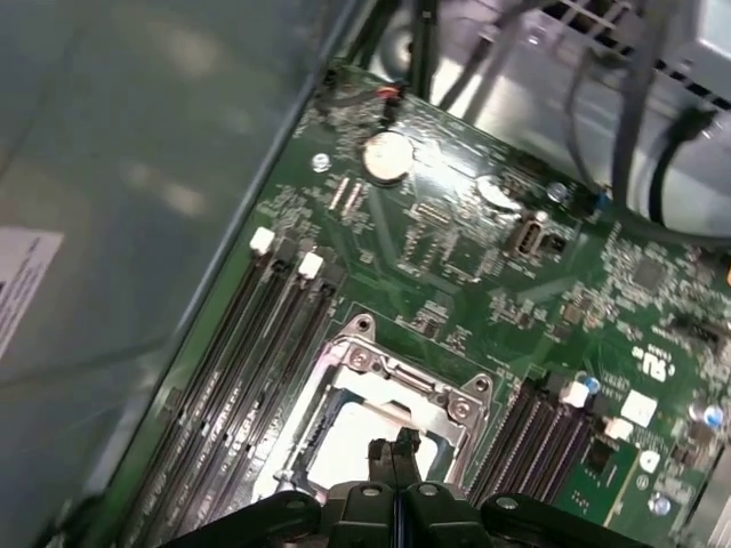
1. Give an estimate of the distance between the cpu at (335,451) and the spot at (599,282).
Approximately 13.2 cm.
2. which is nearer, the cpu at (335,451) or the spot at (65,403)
The spot at (65,403).
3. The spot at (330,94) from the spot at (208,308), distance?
Approximately 10.3 cm.
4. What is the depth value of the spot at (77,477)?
Approximately 16.3 cm.
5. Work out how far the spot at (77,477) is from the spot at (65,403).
Approximately 6.3 cm.
